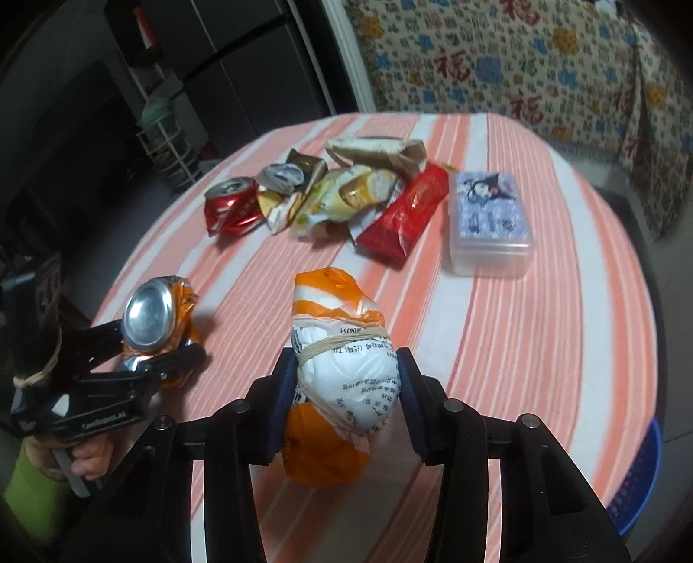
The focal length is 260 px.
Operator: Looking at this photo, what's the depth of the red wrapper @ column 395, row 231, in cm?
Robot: It's roughly 17.0 cm from the lens.
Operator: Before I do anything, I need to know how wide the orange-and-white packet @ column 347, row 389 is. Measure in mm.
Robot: It's about 40 mm across.
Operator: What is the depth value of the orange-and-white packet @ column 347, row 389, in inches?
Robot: 3.7 in, roughly.
